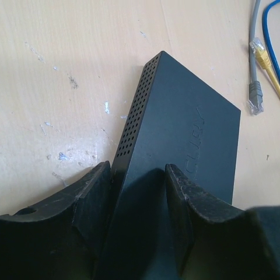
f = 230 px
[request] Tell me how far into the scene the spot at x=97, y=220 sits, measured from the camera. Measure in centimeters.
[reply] Approximately 11.8cm.
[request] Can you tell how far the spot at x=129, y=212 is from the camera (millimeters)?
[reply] 132mm, roughly.
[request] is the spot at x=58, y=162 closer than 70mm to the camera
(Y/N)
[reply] N
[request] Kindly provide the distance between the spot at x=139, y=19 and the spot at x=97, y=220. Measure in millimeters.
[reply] Estimated: 172mm.
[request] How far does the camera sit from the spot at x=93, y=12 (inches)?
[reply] Maybe 7.0in.
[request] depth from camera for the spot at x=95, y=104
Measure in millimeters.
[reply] I'd say 162mm.
